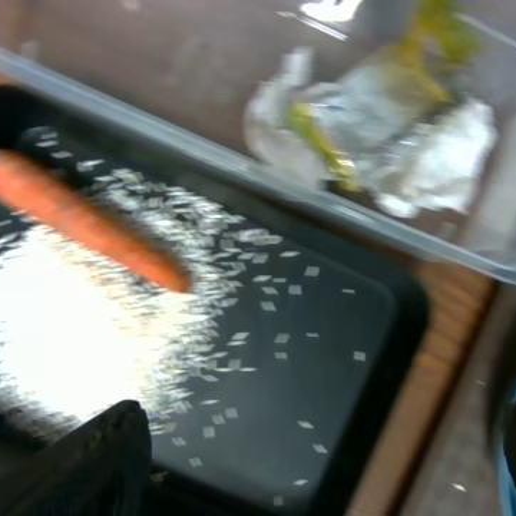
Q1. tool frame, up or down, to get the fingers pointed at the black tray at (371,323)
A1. Down

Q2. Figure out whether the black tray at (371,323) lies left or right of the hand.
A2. Right

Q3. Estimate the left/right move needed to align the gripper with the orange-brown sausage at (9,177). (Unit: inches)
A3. Left 6.6 inches

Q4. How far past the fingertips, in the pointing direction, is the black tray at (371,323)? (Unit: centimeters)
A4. About 17.9 centimeters

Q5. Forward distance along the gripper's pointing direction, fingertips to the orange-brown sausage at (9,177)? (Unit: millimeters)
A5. About 169 millimeters

